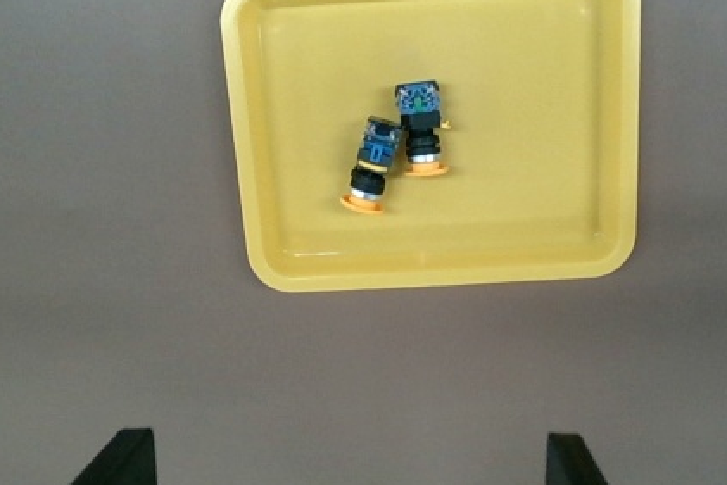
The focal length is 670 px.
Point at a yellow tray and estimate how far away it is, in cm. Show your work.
Pixel: (527, 44)
Endpoints: (234, 135), (636, 114)
Span in pixels = sqrt((636 - 234)**2 + (135 - 114)**2) = 403 px
Physical span ~ 33.3 cm
Distance = focal length * physical span / span in pixels = 670 * 33.3 / 403 = 55.4 cm
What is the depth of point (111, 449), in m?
0.136
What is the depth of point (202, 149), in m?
0.588
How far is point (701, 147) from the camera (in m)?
0.575
